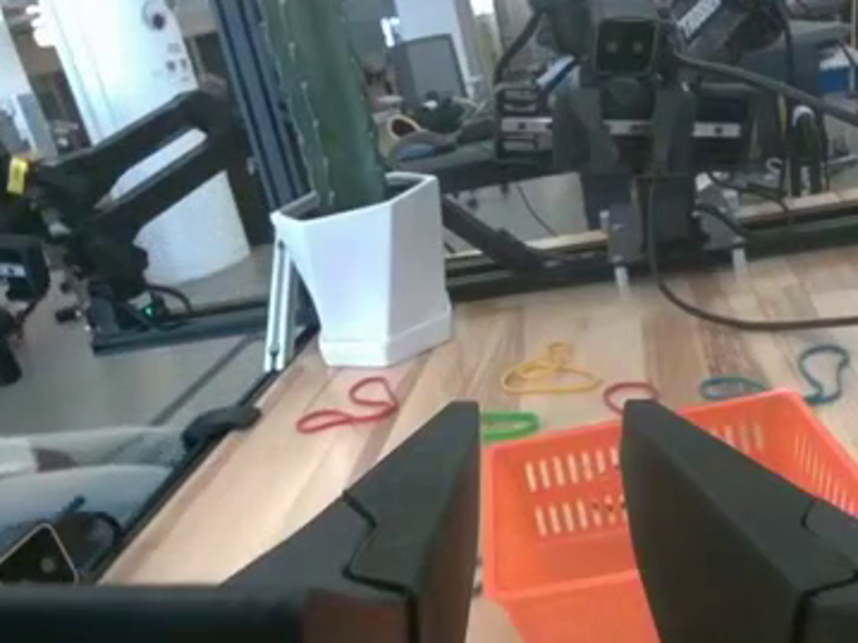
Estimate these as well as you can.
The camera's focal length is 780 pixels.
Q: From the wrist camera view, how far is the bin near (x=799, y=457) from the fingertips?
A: approximately 11.3 inches
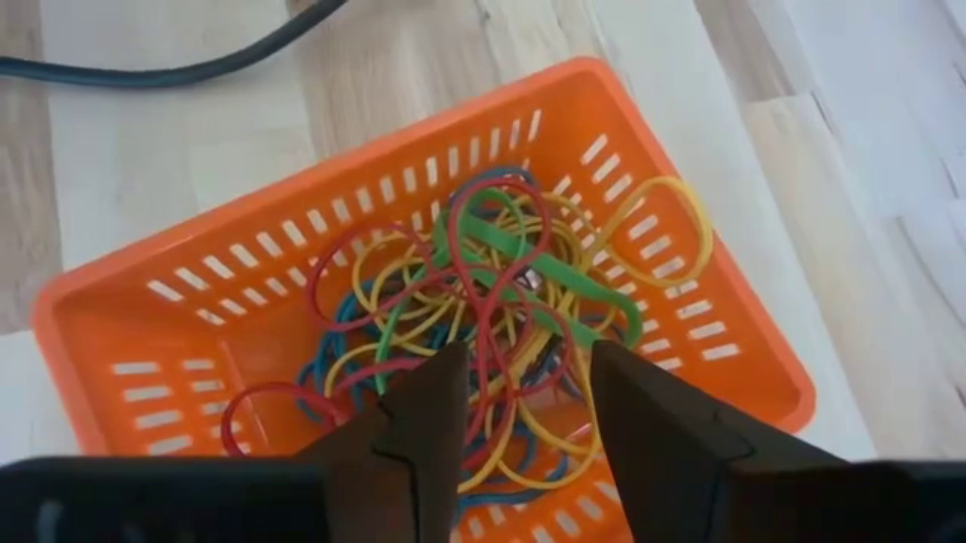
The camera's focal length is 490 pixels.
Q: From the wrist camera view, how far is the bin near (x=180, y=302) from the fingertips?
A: approximately 3.8 inches
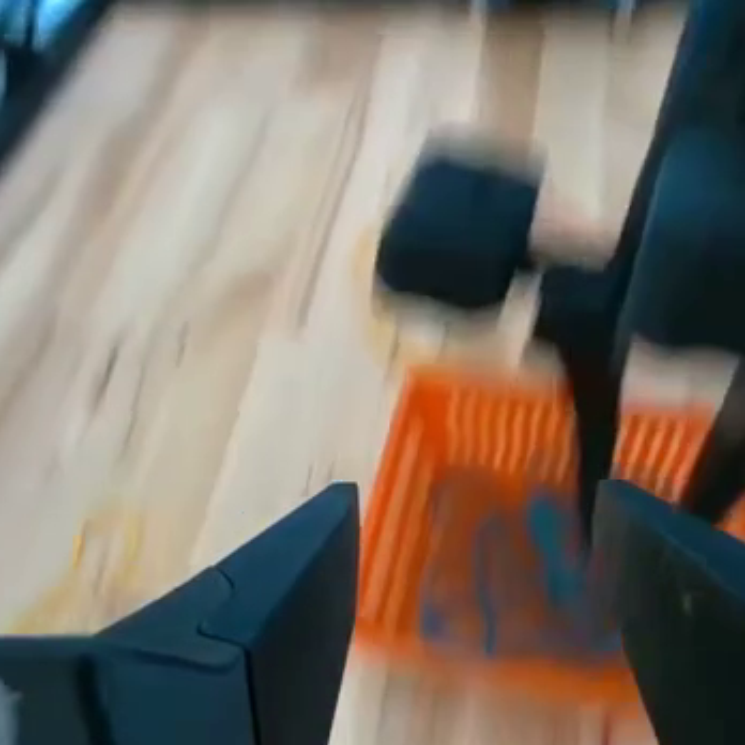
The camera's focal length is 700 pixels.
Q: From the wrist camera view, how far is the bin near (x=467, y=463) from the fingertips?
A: approximately 8.4 inches
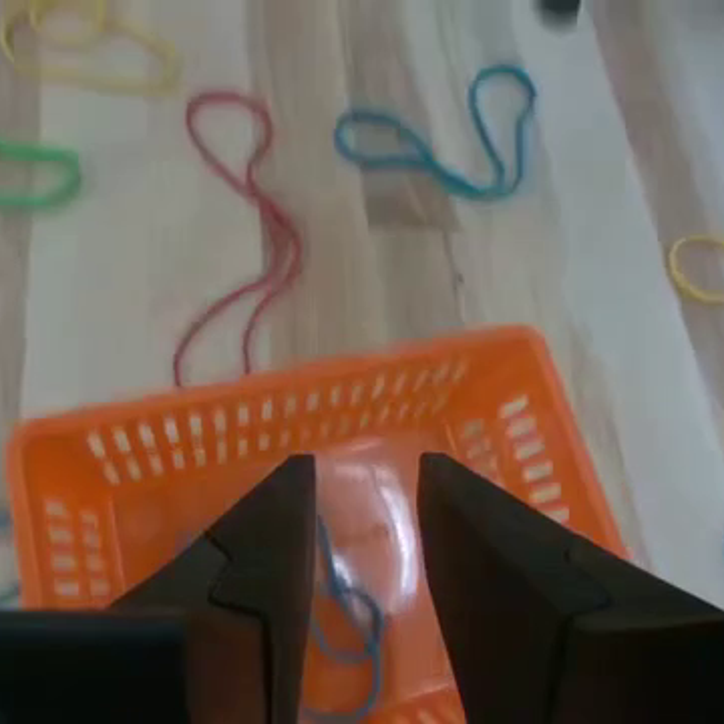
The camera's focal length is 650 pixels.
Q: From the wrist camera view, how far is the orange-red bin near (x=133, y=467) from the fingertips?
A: approximately 4.5 inches
